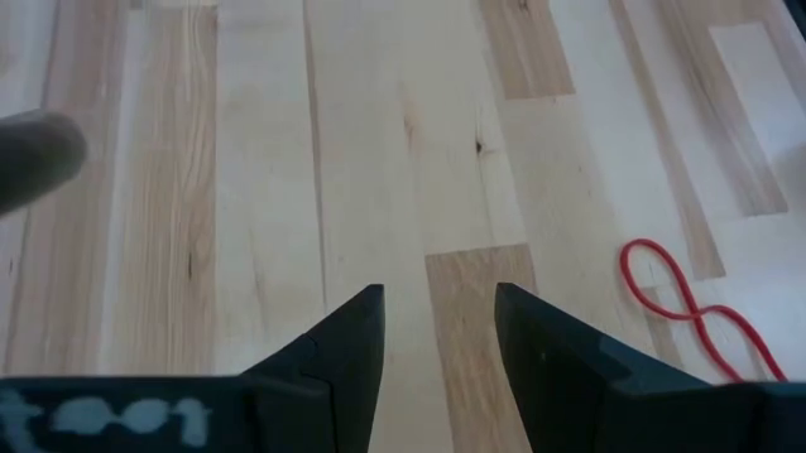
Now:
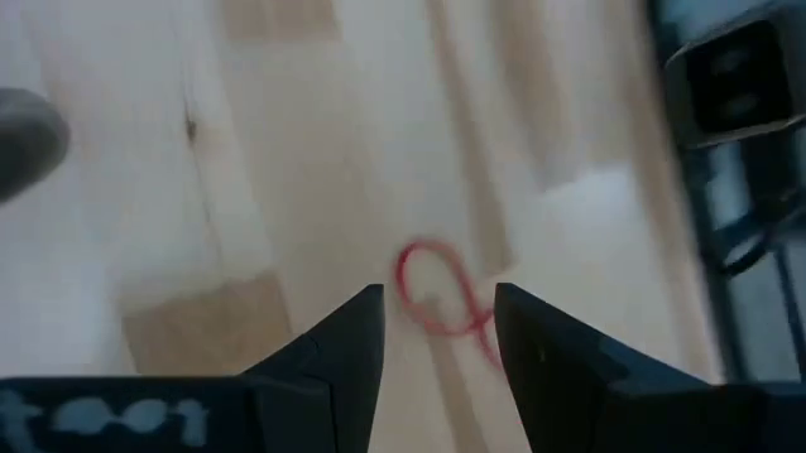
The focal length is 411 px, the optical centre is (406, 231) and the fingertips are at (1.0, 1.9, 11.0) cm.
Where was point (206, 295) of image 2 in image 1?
[480, 252]
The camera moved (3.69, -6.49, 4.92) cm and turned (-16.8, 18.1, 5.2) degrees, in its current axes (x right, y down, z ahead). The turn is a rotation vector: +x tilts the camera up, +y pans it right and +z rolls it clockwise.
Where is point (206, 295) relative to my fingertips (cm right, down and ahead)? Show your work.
Same point in image 1: (480, 252)
Lens distortion: small
With the camera's turn undone = (480, 252) rotated by (16.8, -18.1, -5.2) degrees = (344, 128)
Shift in y = 128 - 295 = -167 px
Pixels from centre = 128 - 231 = -103 px
Depth = (focal length · move down - pixels from centre · move ahead) / shift = (411 · (-6.49) - (-103) · 4.92) / (-167) = (-2667.39 - (-506.76)) / (-167) = -2160.63 / (-167) = 12.9 cm
Right of the camera = (x - centre x) · depth / focal length = (206 - 406) · 12.9 / 411 = -6.3 cm
Down from the camera = (y - centre y) · depth / focal length = (295 - 231) · 12.9 / 411 = 2.0 cm
From the fingertips = (right, down, depth) - fingertips = (-6.3, 2.0, 12.9) - (1.0, 1.9, 11.0) = (-7.3, 0.1, 1.9) cm
If I closed now, would that point be between the fingertips? no
